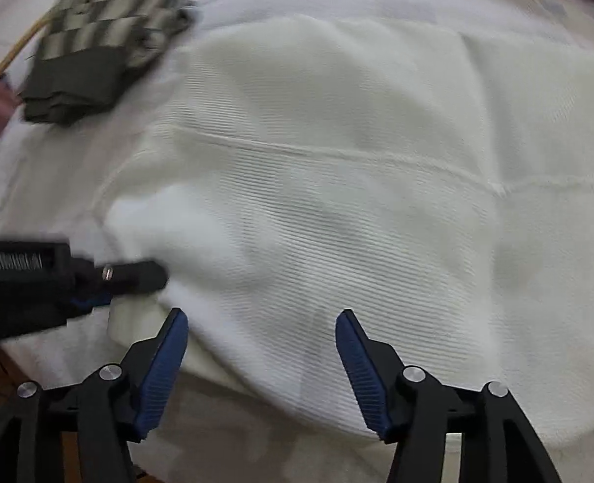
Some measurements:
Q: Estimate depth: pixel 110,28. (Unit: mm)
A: 277 millimetres
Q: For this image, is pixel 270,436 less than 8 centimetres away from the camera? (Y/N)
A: N
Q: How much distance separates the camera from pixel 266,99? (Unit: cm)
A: 21.7 centimetres
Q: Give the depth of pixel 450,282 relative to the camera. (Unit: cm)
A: 18.1 centimetres
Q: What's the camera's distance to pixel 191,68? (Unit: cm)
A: 21.4 centimetres
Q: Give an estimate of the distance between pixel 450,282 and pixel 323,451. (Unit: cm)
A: 13.4 centimetres
